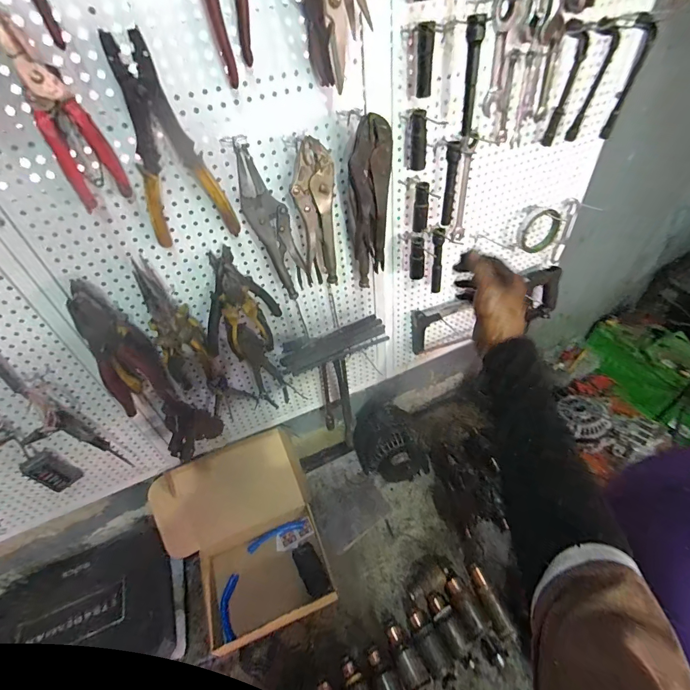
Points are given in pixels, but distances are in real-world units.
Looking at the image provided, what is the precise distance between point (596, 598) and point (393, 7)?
638mm

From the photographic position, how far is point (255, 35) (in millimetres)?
426

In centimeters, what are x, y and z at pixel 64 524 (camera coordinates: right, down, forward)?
(-63.4, 40.5, 86.2)

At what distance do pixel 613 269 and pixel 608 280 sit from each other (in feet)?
0.124

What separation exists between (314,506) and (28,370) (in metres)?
0.705

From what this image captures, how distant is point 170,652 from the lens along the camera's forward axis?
0.778m

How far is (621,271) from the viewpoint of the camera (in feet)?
3.984

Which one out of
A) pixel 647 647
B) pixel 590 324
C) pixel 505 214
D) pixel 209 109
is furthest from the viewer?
pixel 590 324

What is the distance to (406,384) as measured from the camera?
3.614ft

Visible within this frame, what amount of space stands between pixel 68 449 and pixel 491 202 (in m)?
0.912

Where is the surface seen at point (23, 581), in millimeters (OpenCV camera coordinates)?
(-761, 560, 905)

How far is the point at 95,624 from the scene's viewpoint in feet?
2.645

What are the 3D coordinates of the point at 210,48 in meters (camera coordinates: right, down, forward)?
(-0.149, -0.327, 0.422)

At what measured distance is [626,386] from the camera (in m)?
1.254

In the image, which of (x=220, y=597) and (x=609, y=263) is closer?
(x=220, y=597)

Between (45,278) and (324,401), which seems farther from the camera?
(324,401)

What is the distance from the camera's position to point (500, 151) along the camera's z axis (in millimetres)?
675

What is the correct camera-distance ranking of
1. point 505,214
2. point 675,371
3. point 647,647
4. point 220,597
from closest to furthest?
point 647,647
point 505,214
point 220,597
point 675,371

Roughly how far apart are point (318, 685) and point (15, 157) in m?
0.973

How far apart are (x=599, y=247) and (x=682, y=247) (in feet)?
1.156

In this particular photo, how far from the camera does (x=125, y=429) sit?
0.724 m

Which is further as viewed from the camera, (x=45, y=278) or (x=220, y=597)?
(x=220, y=597)

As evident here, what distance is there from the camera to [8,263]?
47.6 cm
